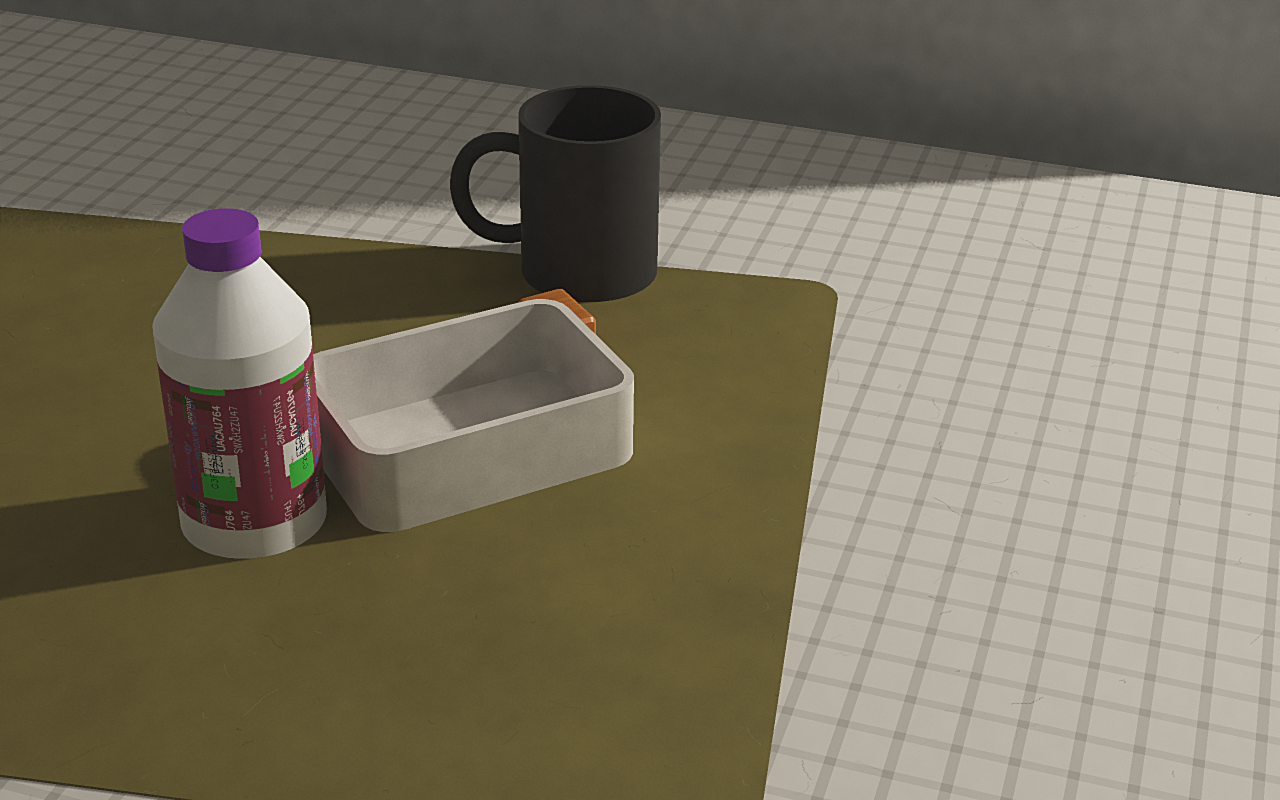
Quick one: the tray at [464, 393] nearer the lens than the bottle at [239, 395]? No
How far is pixel [498, 561] from me, looking through this camera? It's 80.8 cm away.
Checking: how far is the mug at [578, 191] from my camera right now? Depth: 96.3 cm.
Report the depth value at pixel [941, 698]. 74.1 cm, roughly.
Distance of the tray at [464, 393] relative to pixel [1213, 9]? I get 54.1 cm.
Range to pixel [1213, 9]? I'd estimate 114.5 cm.
